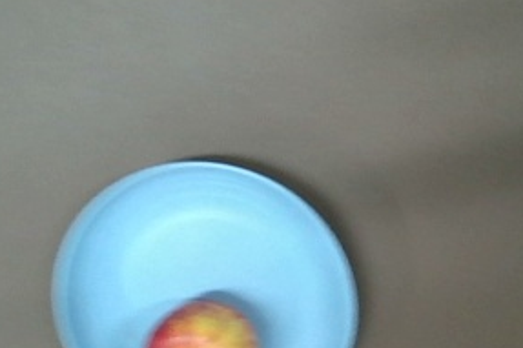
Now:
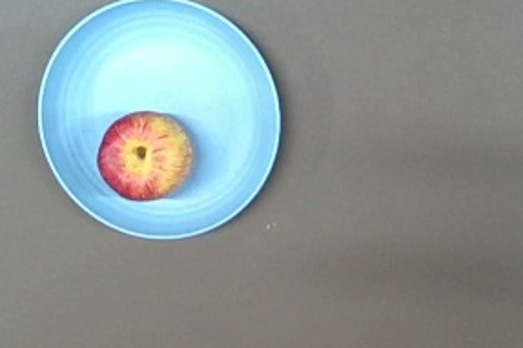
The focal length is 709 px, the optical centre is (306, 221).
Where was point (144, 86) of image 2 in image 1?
[178, 265]
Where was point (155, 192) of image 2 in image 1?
out of view
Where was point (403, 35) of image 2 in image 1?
[476, 117]
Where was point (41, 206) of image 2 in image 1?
out of view
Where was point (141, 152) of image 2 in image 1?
out of view
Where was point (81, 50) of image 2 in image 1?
[92, 248]
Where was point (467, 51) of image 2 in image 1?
out of view
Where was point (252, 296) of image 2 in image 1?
out of view
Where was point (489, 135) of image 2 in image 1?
out of view
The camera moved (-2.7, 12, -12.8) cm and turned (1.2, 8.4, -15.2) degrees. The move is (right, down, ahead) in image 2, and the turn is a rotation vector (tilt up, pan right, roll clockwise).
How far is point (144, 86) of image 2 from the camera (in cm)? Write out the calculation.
Same point in image 1: (178, 265)
Lens distortion: small
Corrected for the turn = (178, 265) rotated by (-1.2, -8.4, 15.2) degrees = (58, 231)
Disparity in y = 231 − 86 = 145 px
Pixels from centre = 231 − 221 = 10 px
Depth = (focal length × move down − pixels from centre × move ahead) ÷ disparity = (709 × 12 − 10 × (-12.8)) ÷ 145 = (8508 − (-128)) ÷ 145 = 8636 ÷ 145 = 59.6 cm
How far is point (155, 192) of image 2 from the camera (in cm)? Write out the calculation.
Same point in image 1: out of view, so can't triangulate
Depth by eye ≈ 55.5 cm
